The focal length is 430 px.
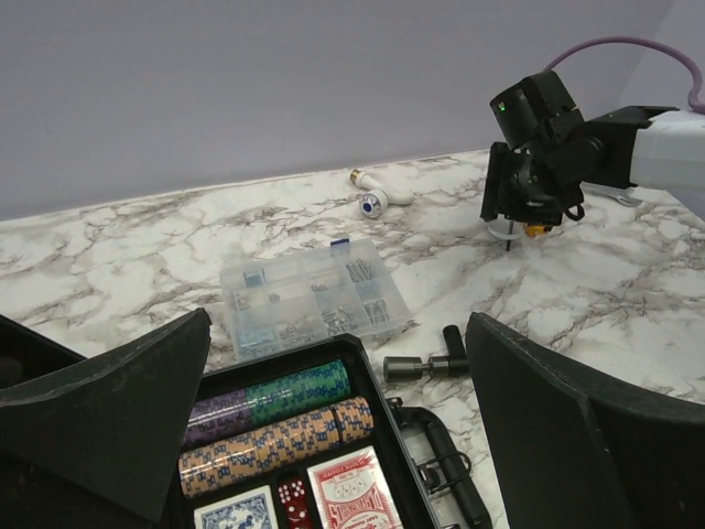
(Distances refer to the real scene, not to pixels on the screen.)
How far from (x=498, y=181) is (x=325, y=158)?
29.4 cm

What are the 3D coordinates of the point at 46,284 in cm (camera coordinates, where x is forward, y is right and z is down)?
(54.7, -39.5, 1.9)

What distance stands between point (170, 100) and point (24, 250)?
28.5 cm

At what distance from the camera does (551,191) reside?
17.99 inches

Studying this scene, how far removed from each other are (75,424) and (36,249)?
0.637 meters

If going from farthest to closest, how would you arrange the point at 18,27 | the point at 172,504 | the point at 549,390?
the point at 18,27 > the point at 172,504 > the point at 549,390

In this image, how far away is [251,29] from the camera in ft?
1.775

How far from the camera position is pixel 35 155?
0.574 m

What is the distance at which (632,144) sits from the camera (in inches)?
14.19

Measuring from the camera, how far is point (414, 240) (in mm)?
641

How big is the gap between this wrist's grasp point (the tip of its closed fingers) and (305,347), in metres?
0.315

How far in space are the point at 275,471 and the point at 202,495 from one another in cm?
6.6

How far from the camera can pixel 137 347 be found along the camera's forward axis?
4.21 inches

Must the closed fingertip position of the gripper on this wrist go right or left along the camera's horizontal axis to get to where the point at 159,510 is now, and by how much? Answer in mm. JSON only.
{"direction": "left", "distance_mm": 46}

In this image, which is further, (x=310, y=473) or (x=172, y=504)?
(x=310, y=473)

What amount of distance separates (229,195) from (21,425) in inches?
25.43

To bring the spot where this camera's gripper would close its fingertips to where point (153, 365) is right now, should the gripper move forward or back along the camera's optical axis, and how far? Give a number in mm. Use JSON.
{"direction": "back", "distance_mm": 40}

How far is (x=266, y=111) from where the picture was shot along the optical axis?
2.066ft

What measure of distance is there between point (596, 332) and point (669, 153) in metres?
0.280

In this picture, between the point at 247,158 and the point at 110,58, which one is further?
the point at 247,158

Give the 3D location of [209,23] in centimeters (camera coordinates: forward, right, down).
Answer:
(52.3, -17.8, -30.1)

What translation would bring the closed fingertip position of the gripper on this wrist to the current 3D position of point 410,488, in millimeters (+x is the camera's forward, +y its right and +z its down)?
(229, 55, 174)

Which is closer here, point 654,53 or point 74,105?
point 74,105

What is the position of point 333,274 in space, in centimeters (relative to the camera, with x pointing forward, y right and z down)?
(54.4, -2.8, 0.6)

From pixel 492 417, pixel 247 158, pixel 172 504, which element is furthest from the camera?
pixel 247 158

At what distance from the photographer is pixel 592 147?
37.7 centimetres

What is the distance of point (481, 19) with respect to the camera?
0.625m
